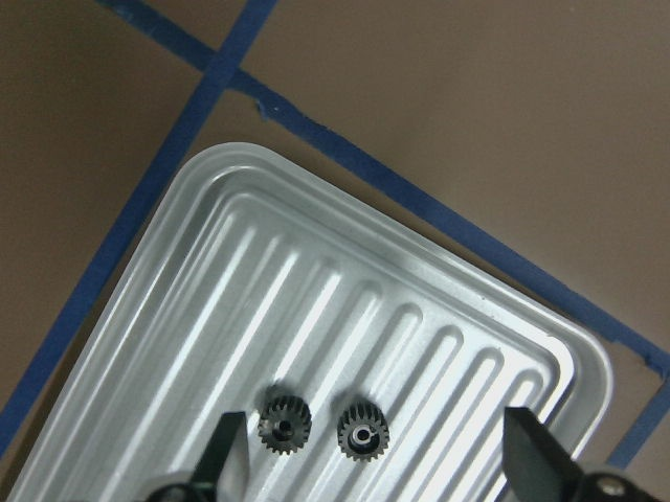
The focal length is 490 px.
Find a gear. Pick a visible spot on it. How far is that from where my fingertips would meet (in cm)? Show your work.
Where the fingertips would meet: pixel (373, 427), depth ≈ 16.0 cm
Gear: pixel (285, 424), depth ≈ 20.4 cm
Forward = object depth - fingertip depth = 20.4 - 16.0 = 4.4 cm
Right of the fingertips ≈ -3.4 cm
Down from the fingertips ≈ 1.4 cm
Straight-line distance = √(forward² + right² + down²) = √(4.4² + (-3.4)² + 1.4²) = 5.7 cm
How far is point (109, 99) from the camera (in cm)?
19.5
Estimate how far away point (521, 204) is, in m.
0.20
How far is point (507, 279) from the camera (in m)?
0.21
